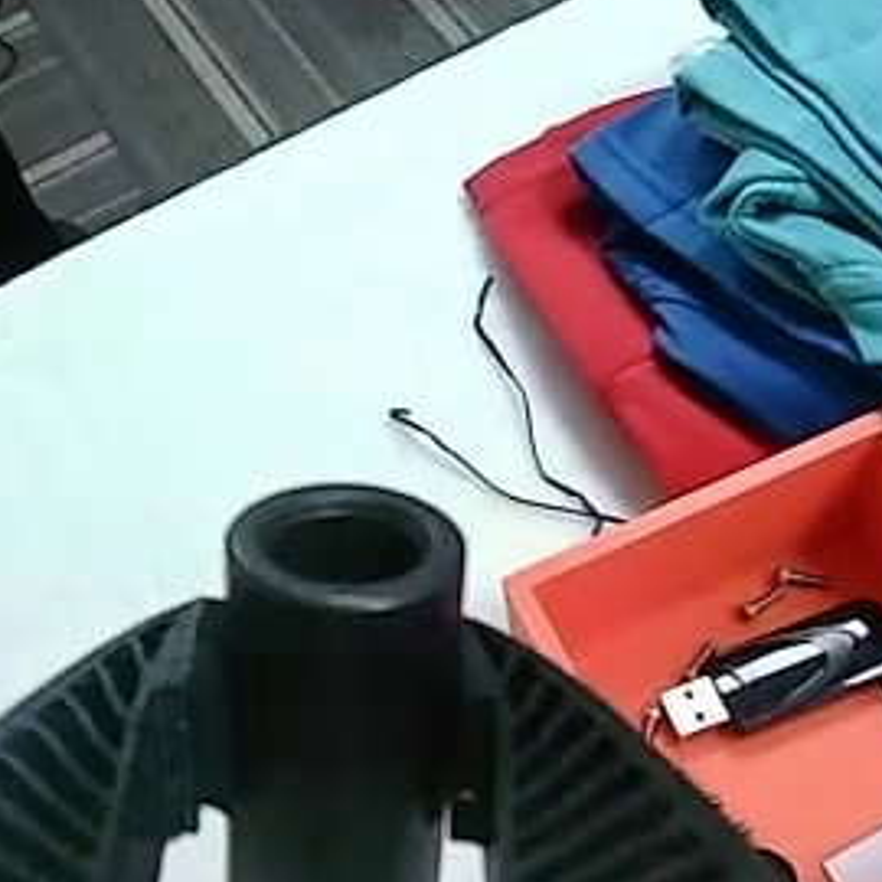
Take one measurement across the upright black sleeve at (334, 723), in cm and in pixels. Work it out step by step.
True size ~ 2.1 cm
Edge pixels: (230, 723), (465, 723)
Apparent size = 465 - 230 = 235 px
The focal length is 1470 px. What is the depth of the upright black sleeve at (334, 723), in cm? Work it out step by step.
Distance = focal length * true size / apparent size = 1470 * 2.1 / 235 = 13.1 cm
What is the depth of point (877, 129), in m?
0.35
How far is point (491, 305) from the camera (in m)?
0.43
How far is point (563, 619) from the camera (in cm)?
34.3
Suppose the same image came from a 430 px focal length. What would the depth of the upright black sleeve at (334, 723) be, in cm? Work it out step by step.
Distance = focal length * true size / apparent size = 430 * 2.1 / 235 = 3.8 cm
